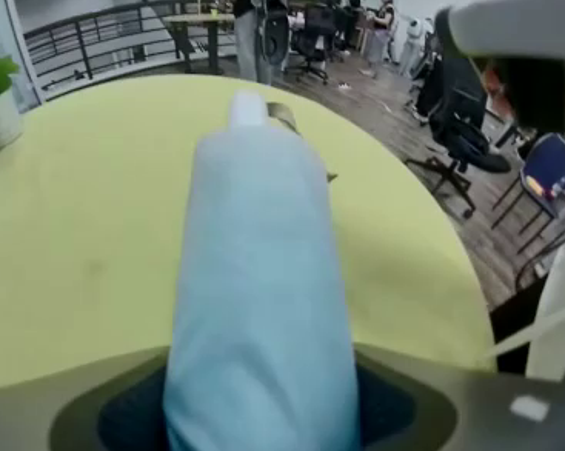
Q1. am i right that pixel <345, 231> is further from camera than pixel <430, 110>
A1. no

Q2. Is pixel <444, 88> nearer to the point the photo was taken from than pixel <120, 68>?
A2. yes

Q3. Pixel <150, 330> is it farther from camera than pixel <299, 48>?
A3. no

